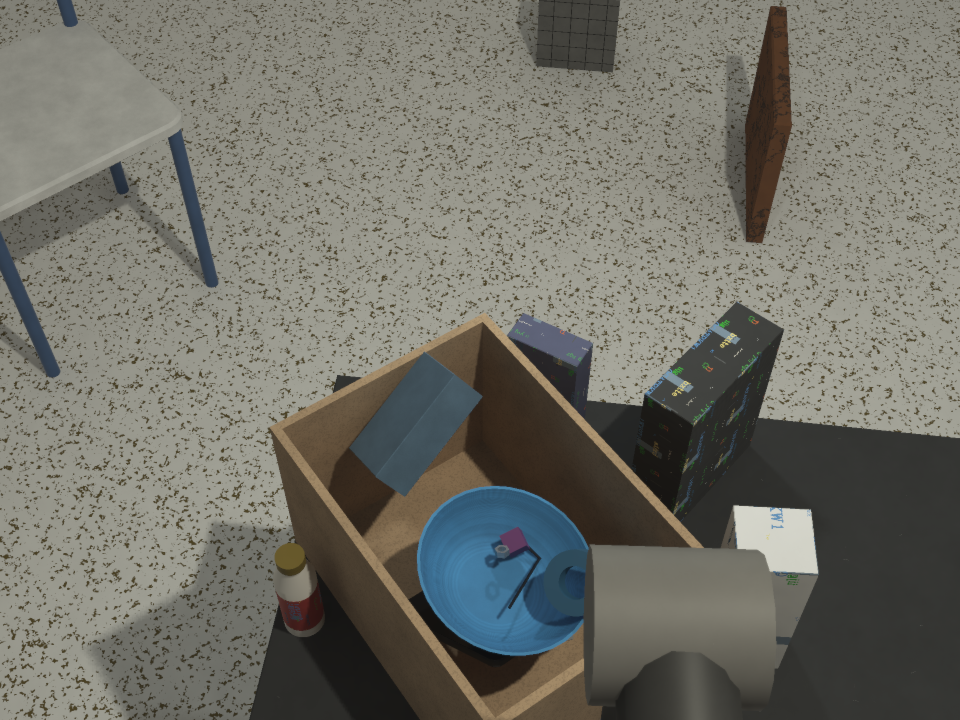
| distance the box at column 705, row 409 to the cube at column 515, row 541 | 23 centimetres. |
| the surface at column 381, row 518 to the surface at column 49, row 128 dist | 127 centimetres. |
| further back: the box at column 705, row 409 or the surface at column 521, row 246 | The surface at column 521, row 246. |
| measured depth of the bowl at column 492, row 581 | 123 centimetres. |
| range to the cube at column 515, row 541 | 123 centimetres. |
